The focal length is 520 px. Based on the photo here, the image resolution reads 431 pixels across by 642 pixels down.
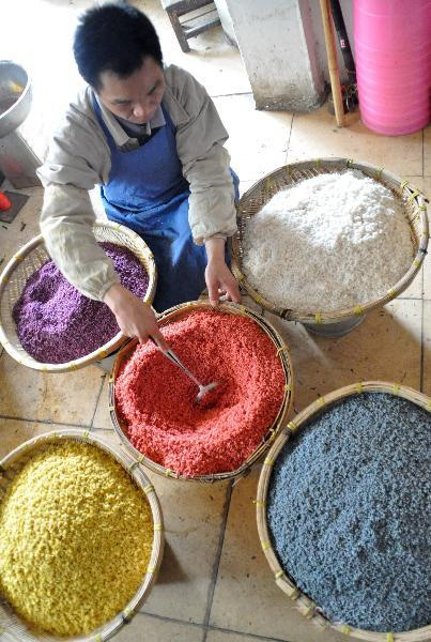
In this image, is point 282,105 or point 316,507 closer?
point 316,507

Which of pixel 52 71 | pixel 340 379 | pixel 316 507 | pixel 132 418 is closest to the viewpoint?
pixel 316 507

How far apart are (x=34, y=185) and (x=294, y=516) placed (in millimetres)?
1996

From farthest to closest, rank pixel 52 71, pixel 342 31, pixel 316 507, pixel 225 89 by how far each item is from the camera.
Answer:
pixel 52 71 → pixel 225 89 → pixel 342 31 → pixel 316 507

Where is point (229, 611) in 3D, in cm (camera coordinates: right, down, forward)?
(4, 76, 135)

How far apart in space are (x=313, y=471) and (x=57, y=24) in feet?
10.6

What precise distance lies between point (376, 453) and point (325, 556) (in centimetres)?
24

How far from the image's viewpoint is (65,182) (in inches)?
52.1

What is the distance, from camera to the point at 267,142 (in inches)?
87.3

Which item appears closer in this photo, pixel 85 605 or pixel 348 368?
pixel 85 605

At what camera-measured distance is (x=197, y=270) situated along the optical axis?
156 centimetres

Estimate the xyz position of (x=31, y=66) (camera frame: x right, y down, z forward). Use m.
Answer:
(-1.06, -1.46, 2.98)

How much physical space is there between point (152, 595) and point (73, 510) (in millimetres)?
401

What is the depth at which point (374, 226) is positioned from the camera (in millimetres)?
1344

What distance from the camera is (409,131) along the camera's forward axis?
2018mm

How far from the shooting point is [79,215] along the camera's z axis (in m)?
1.35

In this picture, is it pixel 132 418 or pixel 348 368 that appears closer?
pixel 132 418

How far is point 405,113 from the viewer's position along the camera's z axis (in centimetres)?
195

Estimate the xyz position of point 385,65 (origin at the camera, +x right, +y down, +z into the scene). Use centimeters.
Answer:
(59, -88, 178)

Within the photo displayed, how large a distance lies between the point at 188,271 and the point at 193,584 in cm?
88

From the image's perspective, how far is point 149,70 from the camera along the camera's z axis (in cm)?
107

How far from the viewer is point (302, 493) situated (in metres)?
1.13

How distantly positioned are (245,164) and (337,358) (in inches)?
39.0
